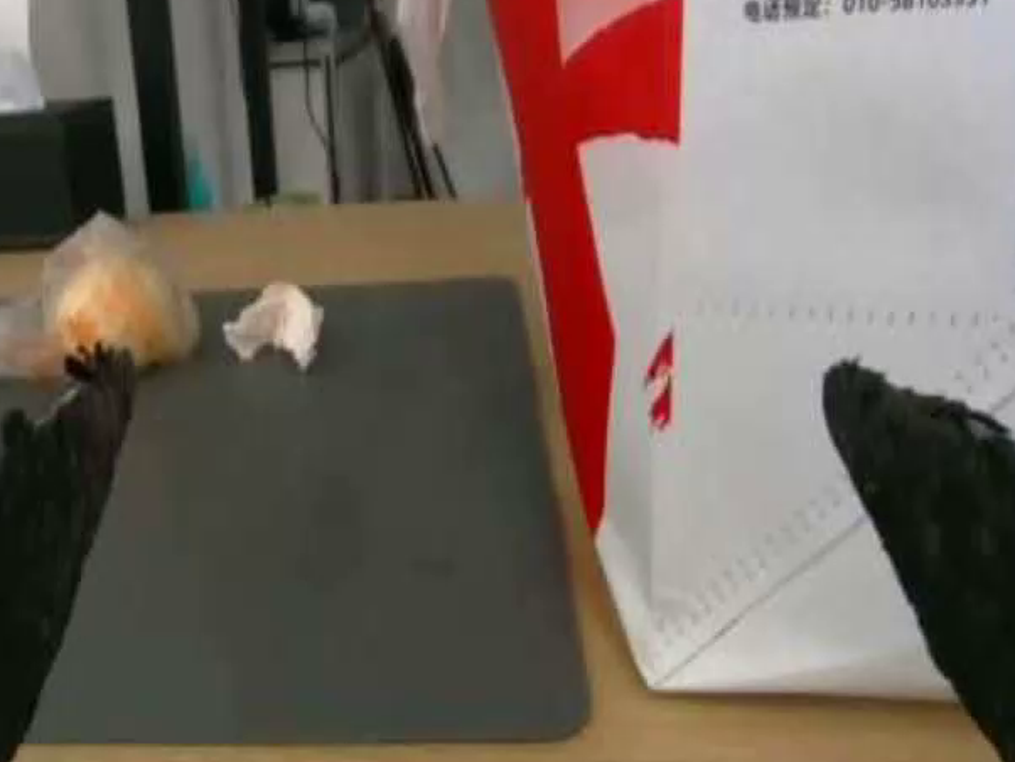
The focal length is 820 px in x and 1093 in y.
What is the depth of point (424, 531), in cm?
35.8
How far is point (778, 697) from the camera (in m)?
0.269
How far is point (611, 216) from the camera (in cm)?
25.3
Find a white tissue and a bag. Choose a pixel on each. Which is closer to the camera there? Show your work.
White tissue: at (284, 317), depth ≈ 51.5 cm
Bag: at (857, 39), depth ≈ 21.6 cm
Depths: 21.6 < 51.5
Closer to the camera: bag
